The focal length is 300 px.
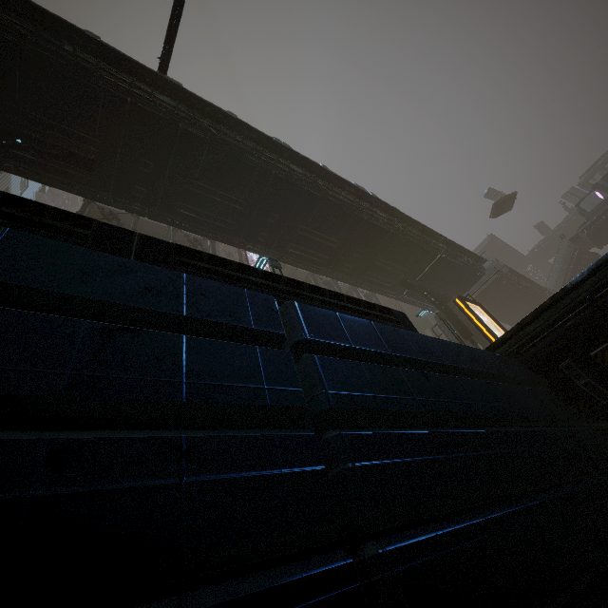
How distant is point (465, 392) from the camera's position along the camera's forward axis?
4.90m

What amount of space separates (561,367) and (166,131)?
14.9m

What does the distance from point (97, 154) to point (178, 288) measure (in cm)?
1216

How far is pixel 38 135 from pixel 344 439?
47.0 feet

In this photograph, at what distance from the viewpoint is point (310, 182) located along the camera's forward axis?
1523 cm

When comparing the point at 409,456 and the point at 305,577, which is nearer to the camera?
the point at 305,577

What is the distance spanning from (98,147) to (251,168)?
5935 millimetres

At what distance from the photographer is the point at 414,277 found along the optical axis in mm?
22047

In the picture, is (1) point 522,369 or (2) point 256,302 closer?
(2) point 256,302

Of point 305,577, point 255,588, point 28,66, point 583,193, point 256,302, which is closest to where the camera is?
point 255,588

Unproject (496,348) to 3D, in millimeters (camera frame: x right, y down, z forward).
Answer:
(4828, 1109, 7629)

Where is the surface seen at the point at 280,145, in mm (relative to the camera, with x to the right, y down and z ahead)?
(-1090, -7406, 14234)

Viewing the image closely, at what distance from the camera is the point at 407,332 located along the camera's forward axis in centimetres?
543

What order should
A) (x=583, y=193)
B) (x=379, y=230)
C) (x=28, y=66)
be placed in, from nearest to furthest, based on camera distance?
(x=28, y=66) → (x=379, y=230) → (x=583, y=193)

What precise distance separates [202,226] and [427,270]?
15570 millimetres

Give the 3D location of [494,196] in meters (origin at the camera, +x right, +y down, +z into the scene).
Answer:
(30.53, -17.28, 48.72)

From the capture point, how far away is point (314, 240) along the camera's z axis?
17.5 meters

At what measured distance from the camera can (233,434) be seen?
2.36 meters

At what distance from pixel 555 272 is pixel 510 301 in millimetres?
8669

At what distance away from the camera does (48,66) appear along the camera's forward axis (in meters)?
9.94

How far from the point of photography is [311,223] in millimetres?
16641

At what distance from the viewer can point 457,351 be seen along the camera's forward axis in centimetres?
606

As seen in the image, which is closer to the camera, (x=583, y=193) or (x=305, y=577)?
(x=305, y=577)
